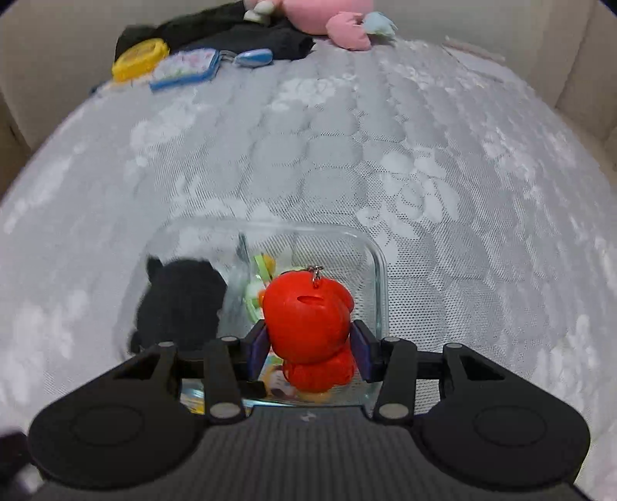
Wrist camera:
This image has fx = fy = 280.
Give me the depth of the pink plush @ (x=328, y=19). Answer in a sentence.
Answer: It's 56.5 centimeters away.
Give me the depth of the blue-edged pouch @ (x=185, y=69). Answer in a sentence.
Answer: It's 45.8 centimeters away.
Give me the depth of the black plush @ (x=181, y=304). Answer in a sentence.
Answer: It's 18.1 centimeters away.
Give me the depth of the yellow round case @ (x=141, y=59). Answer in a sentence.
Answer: It's 48.7 centimeters away.
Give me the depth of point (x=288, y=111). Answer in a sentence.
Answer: It's 40.6 centimeters away.
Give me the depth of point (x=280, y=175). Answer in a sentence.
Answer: It's 32.7 centimeters away.
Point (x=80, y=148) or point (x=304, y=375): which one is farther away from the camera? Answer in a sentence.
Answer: Point (x=80, y=148), it's more distant.
